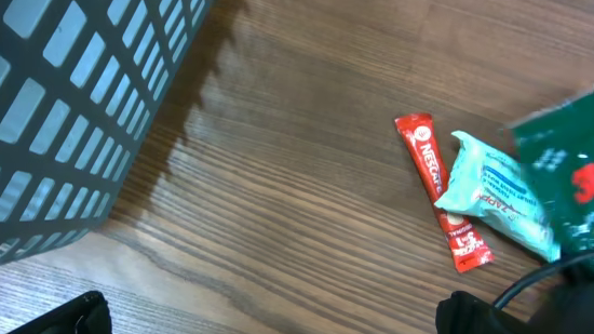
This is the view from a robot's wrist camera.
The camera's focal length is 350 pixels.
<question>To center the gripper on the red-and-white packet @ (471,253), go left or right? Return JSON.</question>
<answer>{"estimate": "right"}</answer>
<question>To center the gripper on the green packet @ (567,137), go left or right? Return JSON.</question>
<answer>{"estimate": "right"}</answer>
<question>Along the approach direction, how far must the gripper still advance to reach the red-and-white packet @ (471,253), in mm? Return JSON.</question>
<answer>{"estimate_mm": 191}</answer>
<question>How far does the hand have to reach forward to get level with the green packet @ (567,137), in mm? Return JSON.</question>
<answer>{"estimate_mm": 206}</answer>
